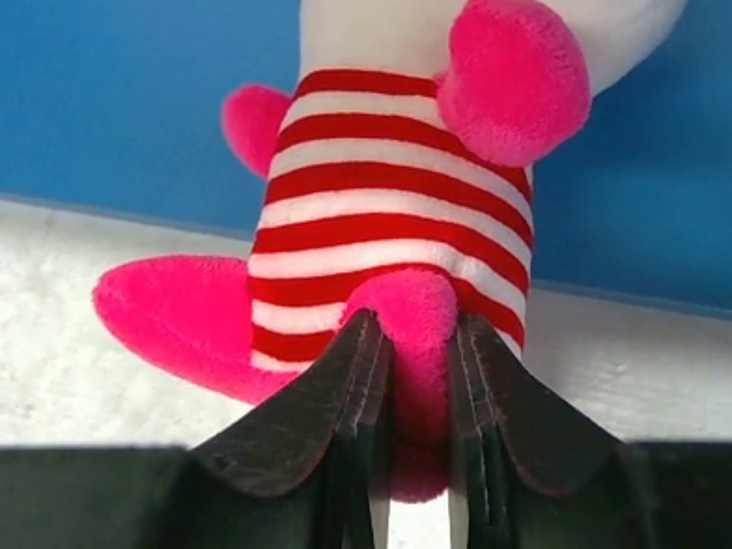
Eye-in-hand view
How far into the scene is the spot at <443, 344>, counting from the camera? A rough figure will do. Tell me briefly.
The spot at <443, 344> is at a depth of 13 cm.
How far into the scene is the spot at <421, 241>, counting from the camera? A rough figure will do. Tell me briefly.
The spot at <421, 241> is at a depth of 15 cm.
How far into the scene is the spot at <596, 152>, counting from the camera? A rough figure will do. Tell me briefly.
The spot at <596, 152> is at a depth of 24 cm.
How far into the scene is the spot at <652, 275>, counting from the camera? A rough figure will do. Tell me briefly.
The spot at <652, 275> is at a depth of 22 cm.
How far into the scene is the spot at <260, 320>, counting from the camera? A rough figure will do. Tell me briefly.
The spot at <260, 320> is at a depth of 18 cm.
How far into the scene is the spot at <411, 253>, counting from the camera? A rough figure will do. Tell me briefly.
The spot at <411, 253> is at a depth of 15 cm.
